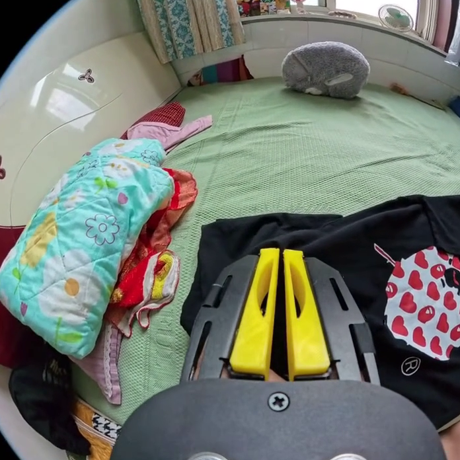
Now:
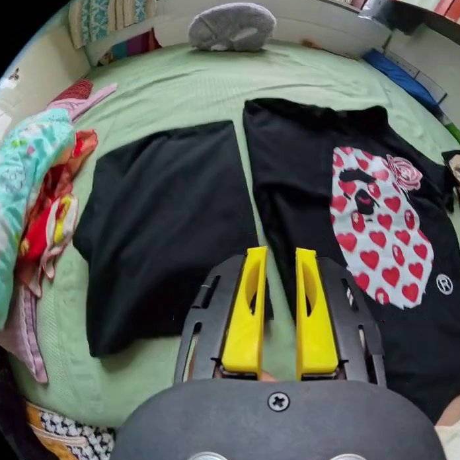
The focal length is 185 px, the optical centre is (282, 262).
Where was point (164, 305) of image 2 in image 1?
hidden
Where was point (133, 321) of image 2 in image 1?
hidden
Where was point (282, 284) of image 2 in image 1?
hidden
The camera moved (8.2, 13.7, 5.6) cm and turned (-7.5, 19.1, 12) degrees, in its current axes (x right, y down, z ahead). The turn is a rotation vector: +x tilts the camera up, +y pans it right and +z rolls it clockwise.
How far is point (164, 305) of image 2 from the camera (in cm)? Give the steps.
Same point in image 1: hidden, so can't triangulate
Depth ~ 20.9 cm
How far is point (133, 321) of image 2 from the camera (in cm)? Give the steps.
Same point in image 1: hidden, so can't triangulate
Depth ~ 19.1 cm
